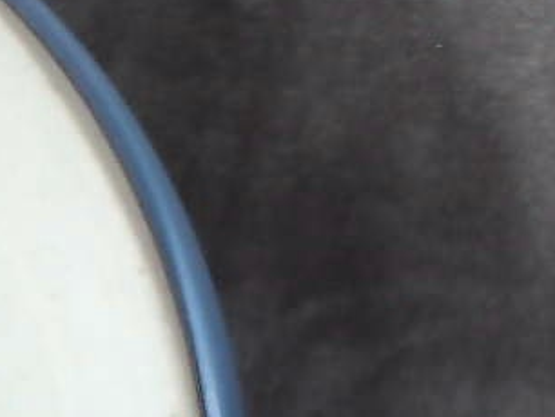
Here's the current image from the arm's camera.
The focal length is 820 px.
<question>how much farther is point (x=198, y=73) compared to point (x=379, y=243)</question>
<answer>Around 27 millimeters deeper.</answer>
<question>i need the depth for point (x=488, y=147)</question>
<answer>It's 172 millimeters away.</answer>
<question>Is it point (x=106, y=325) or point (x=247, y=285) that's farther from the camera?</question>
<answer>Point (x=247, y=285) is further away.</answer>
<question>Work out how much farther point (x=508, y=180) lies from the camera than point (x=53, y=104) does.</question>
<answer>About 43 millimeters.</answer>
